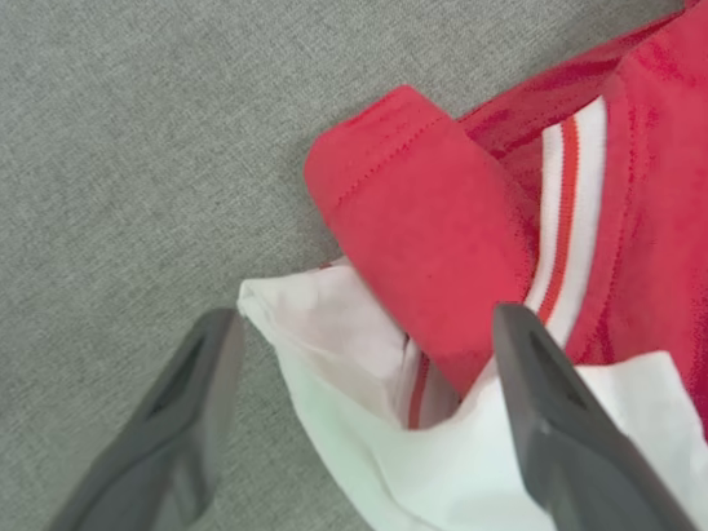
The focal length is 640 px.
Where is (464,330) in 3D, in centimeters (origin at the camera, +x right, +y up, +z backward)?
(2.9, -1.7, -16.6)

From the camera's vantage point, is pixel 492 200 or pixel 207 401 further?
pixel 492 200

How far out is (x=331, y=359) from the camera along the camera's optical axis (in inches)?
7.00

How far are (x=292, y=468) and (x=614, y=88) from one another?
14.3 centimetres

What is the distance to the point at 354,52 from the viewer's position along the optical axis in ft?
0.697

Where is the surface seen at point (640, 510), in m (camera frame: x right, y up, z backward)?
(0.029, -0.025, -0.065)

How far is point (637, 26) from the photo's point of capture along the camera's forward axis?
0.648ft

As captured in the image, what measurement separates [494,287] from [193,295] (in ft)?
0.326

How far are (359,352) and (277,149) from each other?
0.075m

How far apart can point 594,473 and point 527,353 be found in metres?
0.020

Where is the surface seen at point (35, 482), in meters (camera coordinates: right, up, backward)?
(-0.102, -0.070, -0.211)

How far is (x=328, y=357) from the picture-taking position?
178 millimetres

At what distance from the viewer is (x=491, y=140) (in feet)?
0.647

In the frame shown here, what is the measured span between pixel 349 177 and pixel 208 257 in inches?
2.22

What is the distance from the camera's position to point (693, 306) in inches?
5.79

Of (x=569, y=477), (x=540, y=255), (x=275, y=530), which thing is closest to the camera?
(x=569, y=477)

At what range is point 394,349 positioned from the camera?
0.183 meters

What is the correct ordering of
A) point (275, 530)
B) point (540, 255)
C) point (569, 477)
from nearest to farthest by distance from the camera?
point (569, 477), point (540, 255), point (275, 530)

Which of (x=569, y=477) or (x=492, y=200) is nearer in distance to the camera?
(x=569, y=477)

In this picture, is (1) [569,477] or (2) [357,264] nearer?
(1) [569,477]

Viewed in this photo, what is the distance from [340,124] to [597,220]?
86mm

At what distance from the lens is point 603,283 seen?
15.1 cm

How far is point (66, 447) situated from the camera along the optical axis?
0.210m
